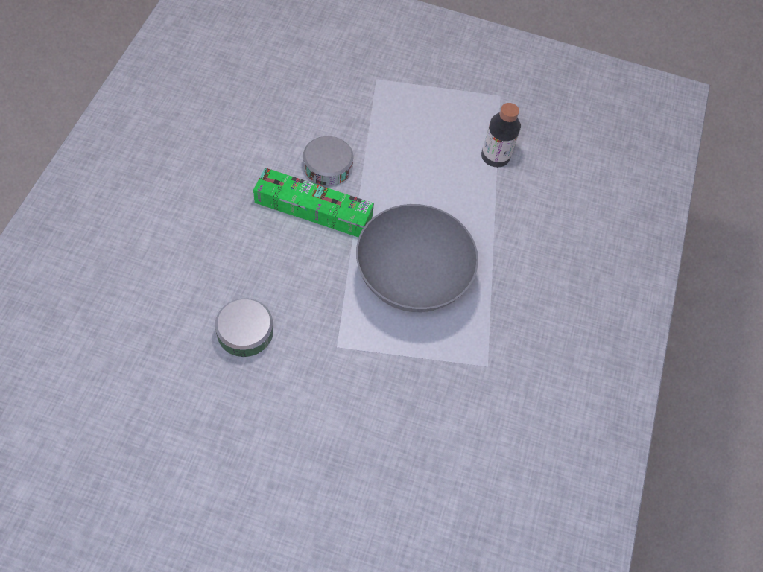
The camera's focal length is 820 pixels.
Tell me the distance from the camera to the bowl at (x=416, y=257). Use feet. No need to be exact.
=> 4 feet.
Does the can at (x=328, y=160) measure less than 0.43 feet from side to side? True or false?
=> True.
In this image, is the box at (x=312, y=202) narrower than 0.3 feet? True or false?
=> True.
